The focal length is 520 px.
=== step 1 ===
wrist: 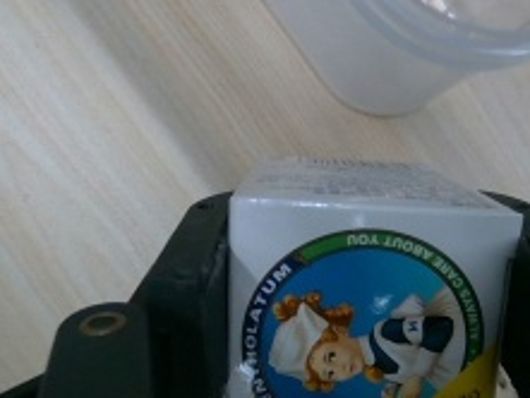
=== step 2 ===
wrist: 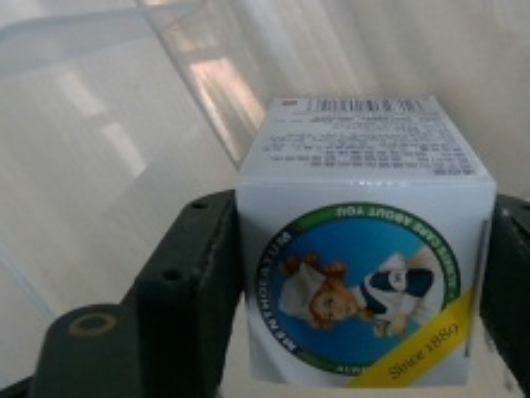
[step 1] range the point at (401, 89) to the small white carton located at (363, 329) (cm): 15
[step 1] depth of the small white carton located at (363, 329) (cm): 8
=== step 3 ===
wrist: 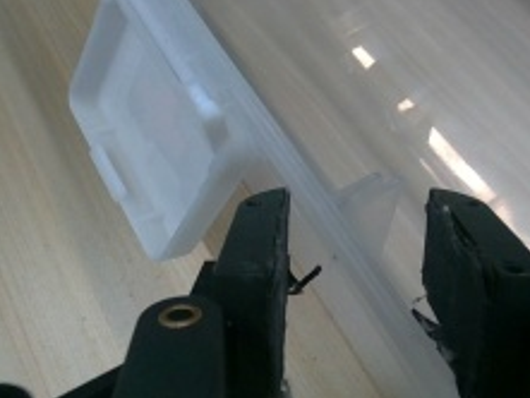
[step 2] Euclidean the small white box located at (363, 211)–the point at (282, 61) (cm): 8
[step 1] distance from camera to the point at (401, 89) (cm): 21
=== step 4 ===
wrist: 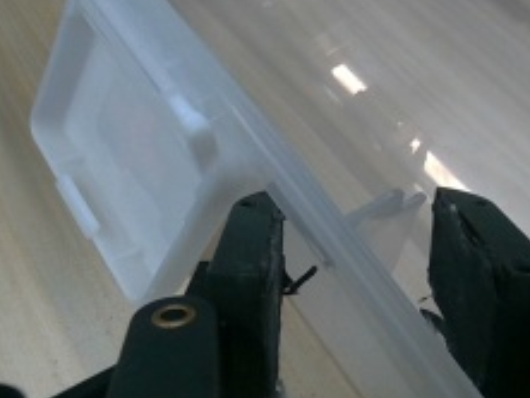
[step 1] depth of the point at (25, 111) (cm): 21
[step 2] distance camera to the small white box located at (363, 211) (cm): 8
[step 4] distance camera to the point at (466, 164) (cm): 20
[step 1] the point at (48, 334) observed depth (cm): 20
